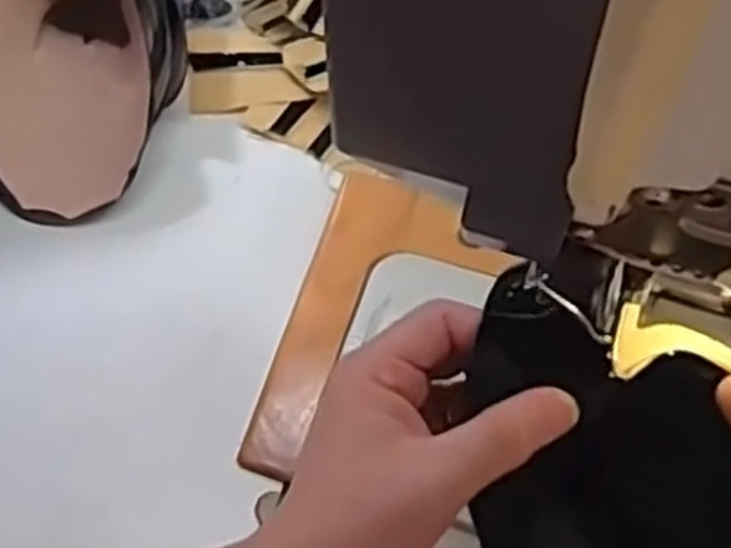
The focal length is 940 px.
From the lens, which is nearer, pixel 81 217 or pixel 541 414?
pixel 541 414

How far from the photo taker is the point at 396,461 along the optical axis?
32.1 centimetres

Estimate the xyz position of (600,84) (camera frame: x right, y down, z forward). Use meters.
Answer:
(0.041, -0.034, 0.175)

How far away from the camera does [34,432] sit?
49.8 cm

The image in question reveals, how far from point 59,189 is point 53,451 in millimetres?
173

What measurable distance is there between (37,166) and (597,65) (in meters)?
0.478

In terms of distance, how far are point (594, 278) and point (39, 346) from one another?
0.341 metres

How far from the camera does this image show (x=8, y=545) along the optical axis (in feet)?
1.523

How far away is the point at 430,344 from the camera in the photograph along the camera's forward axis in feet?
1.103

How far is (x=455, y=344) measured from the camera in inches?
13.31

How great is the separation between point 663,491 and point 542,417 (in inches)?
3.74

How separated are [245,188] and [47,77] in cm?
15.9

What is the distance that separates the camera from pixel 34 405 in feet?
1.662

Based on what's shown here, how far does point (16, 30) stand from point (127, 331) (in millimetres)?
239

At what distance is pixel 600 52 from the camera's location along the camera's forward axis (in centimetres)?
16.9

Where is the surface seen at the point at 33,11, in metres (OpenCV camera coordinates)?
(-0.232, -0.184, 0.631)

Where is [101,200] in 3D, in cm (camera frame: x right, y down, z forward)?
(-16.8, -4.7, 58.0)

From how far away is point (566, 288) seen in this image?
1.034ft

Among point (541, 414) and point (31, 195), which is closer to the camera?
point (541, 414)

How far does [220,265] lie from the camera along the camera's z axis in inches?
22.31
